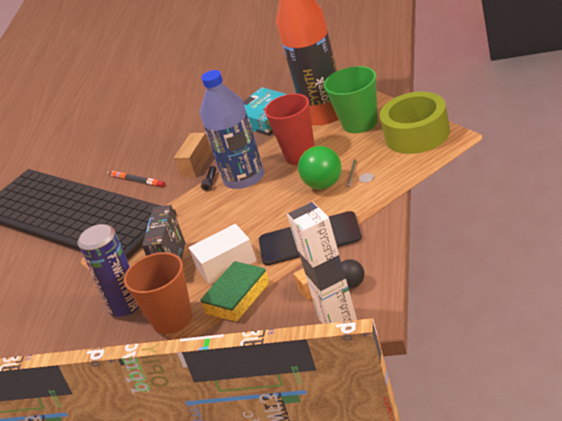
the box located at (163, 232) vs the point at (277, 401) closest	The point at (277, 401)
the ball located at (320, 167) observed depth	5.5ft
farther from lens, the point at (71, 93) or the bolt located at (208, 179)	The point at (71, 93)
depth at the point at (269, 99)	6.3ft
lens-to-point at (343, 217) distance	5.4ft
